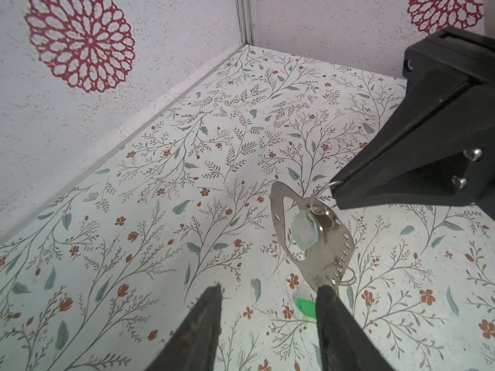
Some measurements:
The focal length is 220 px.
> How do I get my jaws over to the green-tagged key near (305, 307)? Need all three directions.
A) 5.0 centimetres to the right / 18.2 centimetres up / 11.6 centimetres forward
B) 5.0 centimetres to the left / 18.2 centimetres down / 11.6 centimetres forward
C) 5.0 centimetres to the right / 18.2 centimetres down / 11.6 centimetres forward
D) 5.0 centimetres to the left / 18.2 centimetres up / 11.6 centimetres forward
C)
